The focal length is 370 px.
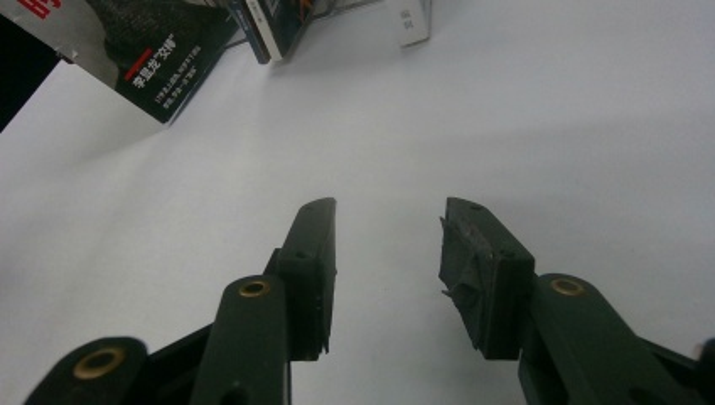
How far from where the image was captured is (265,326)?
0.060 m

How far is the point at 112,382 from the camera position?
51 millimetres

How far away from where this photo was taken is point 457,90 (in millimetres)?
176

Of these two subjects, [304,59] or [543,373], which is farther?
[304,59]

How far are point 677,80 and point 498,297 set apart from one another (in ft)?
0.407

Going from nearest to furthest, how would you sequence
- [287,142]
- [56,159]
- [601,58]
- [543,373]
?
[543,373] < [601,58] < [287,142] < [56,159]

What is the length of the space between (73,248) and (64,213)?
2.05 inches

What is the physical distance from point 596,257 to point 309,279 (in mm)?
95

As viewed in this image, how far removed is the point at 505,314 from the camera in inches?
2.91

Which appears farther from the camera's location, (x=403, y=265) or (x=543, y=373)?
(x=403, y=265)

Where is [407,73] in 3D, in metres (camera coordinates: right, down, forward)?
(0.027, -0.070, 0.198)

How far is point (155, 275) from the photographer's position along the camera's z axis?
0.203 meters

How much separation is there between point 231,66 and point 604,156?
0.268m

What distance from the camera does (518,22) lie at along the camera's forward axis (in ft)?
0.593

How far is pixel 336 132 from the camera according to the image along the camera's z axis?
0.653 feet

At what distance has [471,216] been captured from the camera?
0.294ft

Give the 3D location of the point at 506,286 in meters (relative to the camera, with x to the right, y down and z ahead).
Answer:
(0.030, 0.016, 0.072)

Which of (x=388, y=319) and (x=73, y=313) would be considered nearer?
(x=388, y=319)

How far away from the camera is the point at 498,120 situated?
0.158 m

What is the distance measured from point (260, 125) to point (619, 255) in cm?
19.9

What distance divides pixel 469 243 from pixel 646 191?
3.04 inches

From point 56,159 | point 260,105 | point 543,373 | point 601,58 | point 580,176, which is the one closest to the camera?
point 543,373

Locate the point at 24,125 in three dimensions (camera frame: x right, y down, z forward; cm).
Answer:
(-42.8, -10.0, 46.9)
